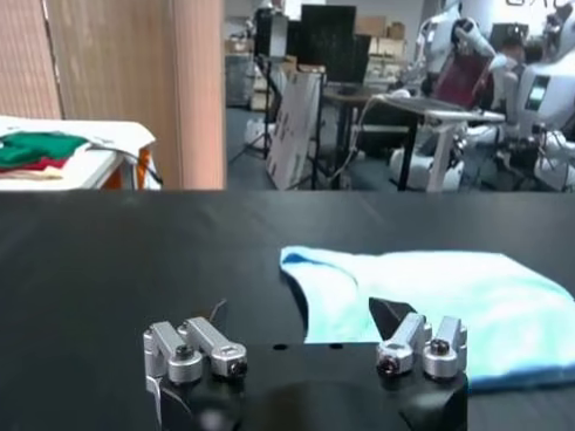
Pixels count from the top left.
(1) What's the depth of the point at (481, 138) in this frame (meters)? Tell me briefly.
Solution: Maybe 2.10 m.
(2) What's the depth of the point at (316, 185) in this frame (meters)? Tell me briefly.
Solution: Maybe 2.58 m.
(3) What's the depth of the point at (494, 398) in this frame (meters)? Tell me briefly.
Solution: Maybe 0.31 m.
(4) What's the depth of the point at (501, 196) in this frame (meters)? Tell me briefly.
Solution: Maybe 0.74 m.
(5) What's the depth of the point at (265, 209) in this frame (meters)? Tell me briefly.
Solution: Maybe 0.62 m.
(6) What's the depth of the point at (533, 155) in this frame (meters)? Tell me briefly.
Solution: Maybe 1.93 m.
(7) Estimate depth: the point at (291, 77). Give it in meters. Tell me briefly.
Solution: 2.83 m or so.
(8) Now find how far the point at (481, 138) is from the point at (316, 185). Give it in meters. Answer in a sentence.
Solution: I get 1.02 m.
